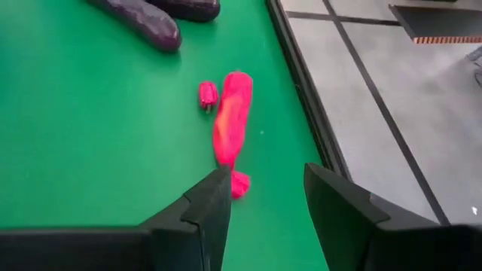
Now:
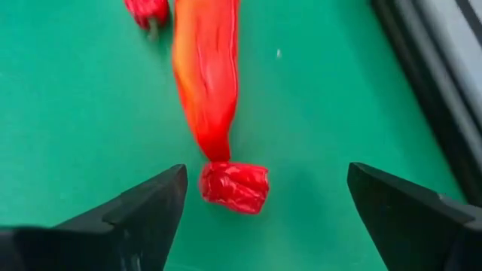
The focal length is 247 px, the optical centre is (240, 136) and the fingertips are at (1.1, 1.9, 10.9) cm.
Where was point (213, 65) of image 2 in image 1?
[235, 130]
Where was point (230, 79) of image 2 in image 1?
[241, 136]
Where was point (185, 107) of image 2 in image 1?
[218, 145]
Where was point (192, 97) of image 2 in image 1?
[223, 141]
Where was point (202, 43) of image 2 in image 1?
[232, 120]
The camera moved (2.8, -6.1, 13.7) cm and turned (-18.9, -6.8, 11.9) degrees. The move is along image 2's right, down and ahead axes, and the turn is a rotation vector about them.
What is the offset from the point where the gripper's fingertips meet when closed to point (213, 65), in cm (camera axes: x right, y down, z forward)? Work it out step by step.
Match in image 1: (235, 130)
Lens distortion: small
With the camera's turn undone = (235, 130) rotated by (18.9, 6.8, -11.9) degrees = (255, 43)
Parallax in x = 255 - 213 = 42 px
Pixels from centre = 255 - 240 = 15 px
Depth = (focal length * move right - pixels from centre * move ahead) / parallax = (247 * 2.8 - 15 * 13.7) / 42 = (691.6 - 205.5) / 42 = 486.1 / 42 = 11.6 cm
Right of the camera = (x - centre x) * depth / focal length = (213 - 240) * 11.6 / 247 = -1.3 cm
Down from the camera = (y - centre y) * depth / focal length = (65 - 136) * 11.6 / 247 = -3.3 cm
Offset = (right, down, depth) - fingertips = (-1.3, -3.3, 11.6) - (1.1, 1.9, 10.9) = (-2.4, -5.2, 0.7) cm
Between the fingers? no
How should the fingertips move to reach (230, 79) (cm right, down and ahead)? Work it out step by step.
Match in image 1: (241, 136)
Lens distortion: small
With the camera's turn undone = (241, 136) rotated by (18.9, 6.8, -11.9) degrees = (263, 48)
Parallax in x = 263 - 230 = 33 px
Pixels from centre = 263 - 240 = 23 px
Depth = (focal length * move right - pixels from centre * move ahead) / parallax = (247 * 2.8 - 23 * 13.7) / 33 = (691.6 - 315.1) / 33 = 376.5 / 33 = 11.4 cm
Right of the camera = (x - centre x) * depth / focal length = (230 - 240) * 11.4 / 247 = -0.5 cm
Down from the camera = (y - centre y) * depth / focal length = (79 - 136) * 11.4 / 247 = -2.6 cm
Offset = (right, down, depth) - fingertips = (-0.5, -2.6, 11.4) - (1.1, 1.9, 10.9) = (-1.6, -4.5, 0.5) cm
Between the fingers? no
